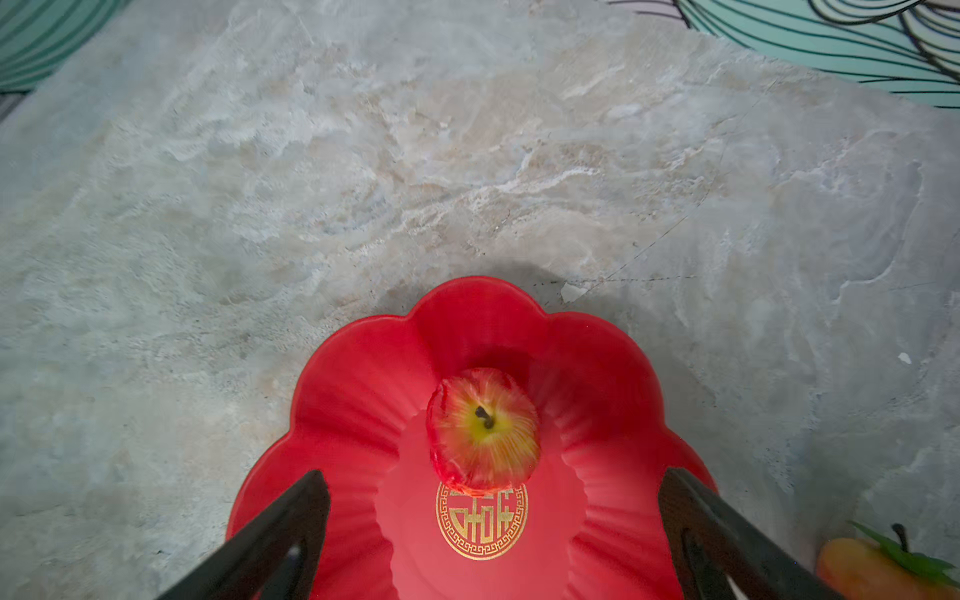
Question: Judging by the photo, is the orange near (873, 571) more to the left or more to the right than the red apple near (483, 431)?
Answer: right

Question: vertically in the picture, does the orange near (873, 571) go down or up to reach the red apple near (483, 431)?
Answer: up

